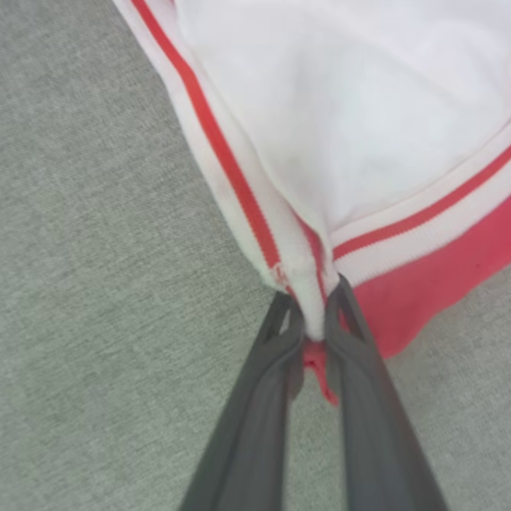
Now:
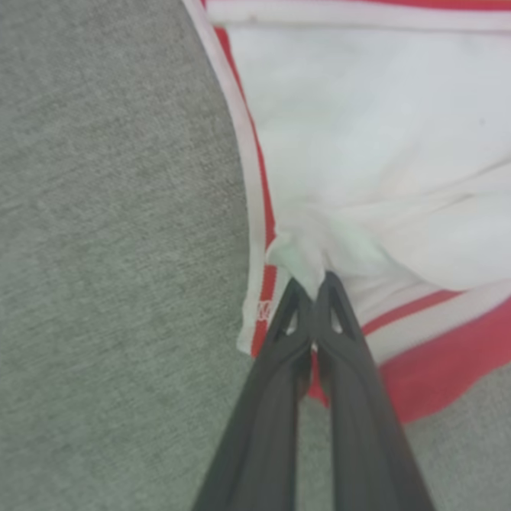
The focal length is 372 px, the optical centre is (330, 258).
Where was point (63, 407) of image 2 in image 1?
[168, 507]
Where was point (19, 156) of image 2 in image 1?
[113, 309]
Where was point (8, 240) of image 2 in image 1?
[112, 379]
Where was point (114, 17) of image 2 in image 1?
[183, 180]
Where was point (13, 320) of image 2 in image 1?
[122, 443]
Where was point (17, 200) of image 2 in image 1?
[115, 346]
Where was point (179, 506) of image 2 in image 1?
out of view
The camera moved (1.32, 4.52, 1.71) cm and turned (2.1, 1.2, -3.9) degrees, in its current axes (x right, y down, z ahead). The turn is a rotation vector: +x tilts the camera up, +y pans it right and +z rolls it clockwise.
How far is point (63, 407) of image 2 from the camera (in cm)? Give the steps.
Same point in image 1: (168, 507)
Lens distortion: too large to triangulate
Depth by eye ≈ 10.7 cm
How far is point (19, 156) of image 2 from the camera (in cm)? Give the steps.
Same point in image 1: (113, 309)
Lens distortion: too large to triangulate
Depth by eye ≈ 10.2 cm
